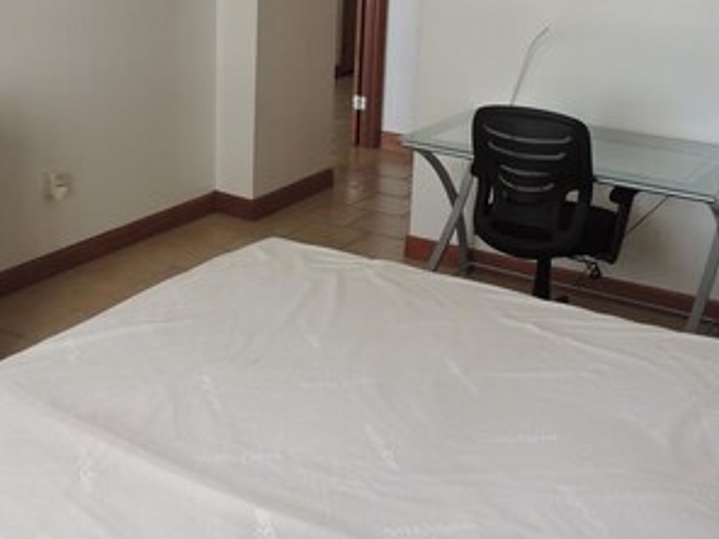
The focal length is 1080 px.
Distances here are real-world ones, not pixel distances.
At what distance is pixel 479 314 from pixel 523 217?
123 centimetres

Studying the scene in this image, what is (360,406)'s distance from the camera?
2.06m

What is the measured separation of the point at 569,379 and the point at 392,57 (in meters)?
4.43

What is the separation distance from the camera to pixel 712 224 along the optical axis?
4106 millimetres

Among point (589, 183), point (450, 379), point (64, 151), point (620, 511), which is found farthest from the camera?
point (64, 151)

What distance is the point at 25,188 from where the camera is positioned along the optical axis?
4083 millimetres

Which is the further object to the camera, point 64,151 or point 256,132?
point 256,132

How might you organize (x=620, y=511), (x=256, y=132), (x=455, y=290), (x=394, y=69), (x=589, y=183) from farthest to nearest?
(x=394, y=69) → (x=256, y=132) → (x=589, y=183) → (x=455, y=290) → (x=620, y=511)

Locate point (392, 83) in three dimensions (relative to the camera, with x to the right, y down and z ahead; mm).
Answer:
(197, -1125, 6471)

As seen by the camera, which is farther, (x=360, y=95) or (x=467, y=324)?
(x=360, y=95)

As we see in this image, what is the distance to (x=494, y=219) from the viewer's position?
12.4 feet

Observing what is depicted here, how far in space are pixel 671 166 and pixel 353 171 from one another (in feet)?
8.81

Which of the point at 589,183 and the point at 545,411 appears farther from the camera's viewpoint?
the point at 589,183

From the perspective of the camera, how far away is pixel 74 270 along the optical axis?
4412 mm

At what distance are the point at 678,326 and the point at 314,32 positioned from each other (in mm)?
2282

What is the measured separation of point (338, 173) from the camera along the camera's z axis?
6075mm

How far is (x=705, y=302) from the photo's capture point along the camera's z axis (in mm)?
3775

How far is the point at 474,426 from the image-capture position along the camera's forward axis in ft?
6.63

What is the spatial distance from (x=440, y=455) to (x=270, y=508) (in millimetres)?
348

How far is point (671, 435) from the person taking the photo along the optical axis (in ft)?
6.65

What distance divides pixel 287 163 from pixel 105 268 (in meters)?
1.26

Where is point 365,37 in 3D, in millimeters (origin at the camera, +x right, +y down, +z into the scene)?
(36, -1384, 6353)

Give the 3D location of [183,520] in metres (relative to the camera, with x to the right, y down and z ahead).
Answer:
(-0.27, 0.38, 1.68)
